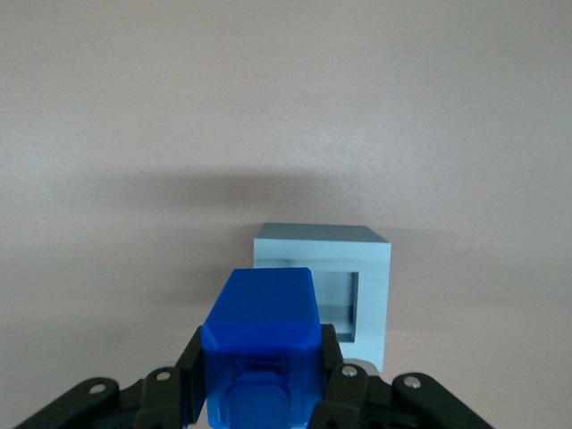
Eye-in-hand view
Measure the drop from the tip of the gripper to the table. 152mm
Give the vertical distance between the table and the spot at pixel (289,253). 77mm
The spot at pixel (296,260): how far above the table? 77mm
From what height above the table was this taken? 301mm
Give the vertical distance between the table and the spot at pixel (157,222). 0mm
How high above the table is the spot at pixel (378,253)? 78mm
